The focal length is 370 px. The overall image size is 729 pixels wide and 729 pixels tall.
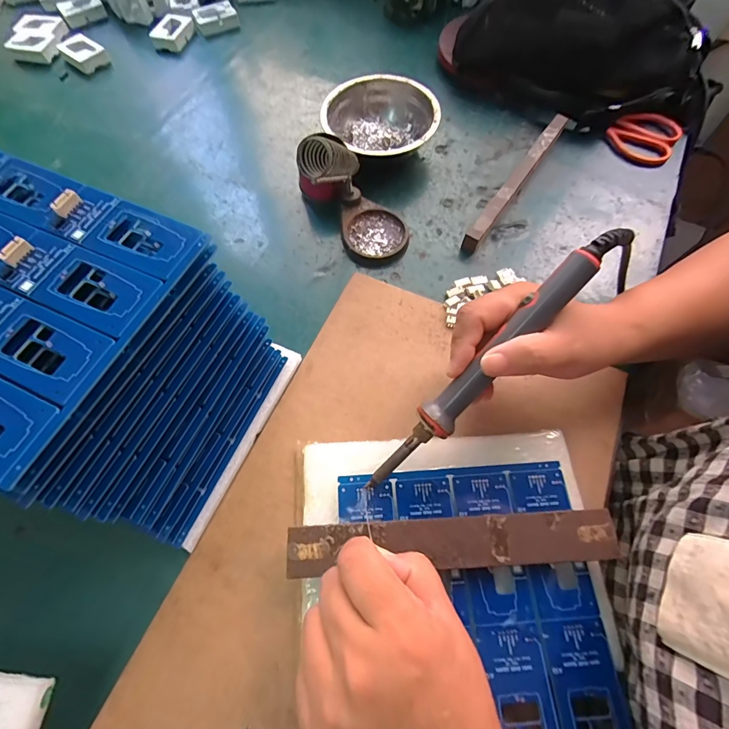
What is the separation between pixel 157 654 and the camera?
0.247 meters

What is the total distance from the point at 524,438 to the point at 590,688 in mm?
152

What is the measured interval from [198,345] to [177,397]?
3.8 centimetres

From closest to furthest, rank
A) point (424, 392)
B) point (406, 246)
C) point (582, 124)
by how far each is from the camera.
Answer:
point (424, 392)
point (406, 246)
point (582, 124)

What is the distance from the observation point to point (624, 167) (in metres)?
0.418

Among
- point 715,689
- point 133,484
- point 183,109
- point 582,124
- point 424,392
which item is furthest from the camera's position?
point 183,109

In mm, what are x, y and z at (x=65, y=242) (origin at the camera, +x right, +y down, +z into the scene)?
(-177, -73, 223)

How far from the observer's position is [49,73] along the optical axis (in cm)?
50.0

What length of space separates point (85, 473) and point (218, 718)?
175 millimetres

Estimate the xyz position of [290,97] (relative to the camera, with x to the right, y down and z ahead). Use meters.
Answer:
(-0.095, -0.341, 0.478)

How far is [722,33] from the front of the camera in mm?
466

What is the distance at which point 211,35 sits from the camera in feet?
1.728

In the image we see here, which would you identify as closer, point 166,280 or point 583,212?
point 166,280

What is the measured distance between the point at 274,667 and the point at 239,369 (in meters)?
0.204

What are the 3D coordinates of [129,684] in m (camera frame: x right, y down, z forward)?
(-0.152, 0.206, 0.242)

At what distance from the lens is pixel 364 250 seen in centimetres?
38.4

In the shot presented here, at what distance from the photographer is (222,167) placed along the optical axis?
436mm

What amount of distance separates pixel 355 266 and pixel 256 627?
31.1 cm

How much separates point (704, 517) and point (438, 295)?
9.64 inches

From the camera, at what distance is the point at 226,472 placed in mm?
290

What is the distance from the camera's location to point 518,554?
0.237 meters

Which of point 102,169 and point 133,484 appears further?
point 102,169
